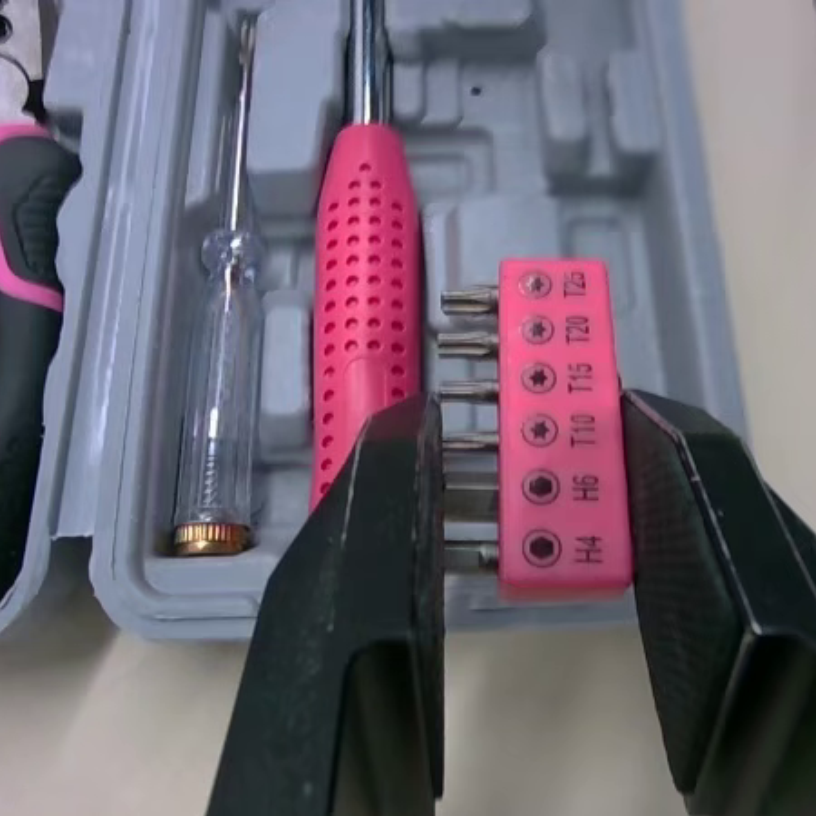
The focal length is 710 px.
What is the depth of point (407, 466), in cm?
7.4
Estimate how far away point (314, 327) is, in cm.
14.1
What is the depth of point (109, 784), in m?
0.12
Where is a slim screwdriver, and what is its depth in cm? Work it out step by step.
Location: (367, 309)
Edges: (317, 253), (420, 255)
Apparent size = √((420 - 317)² + (255 - 253)²) = 103 px
True size ≈ 2.0 cm
Distance = focal length · true size / apparent size = 710 · 2.0 / 103 = 13.8 cm
